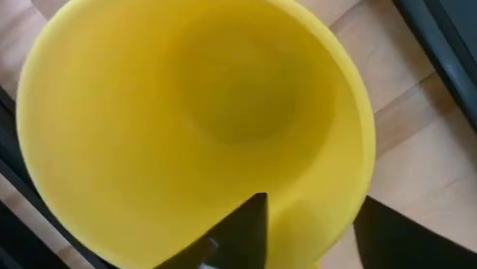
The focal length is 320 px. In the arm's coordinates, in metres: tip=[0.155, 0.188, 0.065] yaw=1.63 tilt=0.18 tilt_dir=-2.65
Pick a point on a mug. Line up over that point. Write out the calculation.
Mug: pixel (192, 119)
Where the gripper would land: (311, 207)
Gap right in the image ≈ -0.060 m
Gap up in the image ≈ 0.027 m
Image right, in the arm's axes = (cos(yaw), sin(yaw)) = (cos(1.63), sin(1.63)) = (-0.059, 0.998)
Image up, in the arm's axes = (-sin(yaw), cos(yaw)) = (-0.998, -0.059)
Move = gap right * image right + gap up * image up = -0.060 * (-0.059, 0.998) + 0.027 * (-0.998, -0.059) = (-0.023, -0.061) m
Goal = tip + move = (0.155, 0.188) + (-0.023, -0.061) = (0.132, 0.127) m
Length of the move = sqrt((-0.023)^2 + (-0.061)^2) = 0.065 m
Already lined up (within 0.02 m)? 0.065 >= 0.02, so no
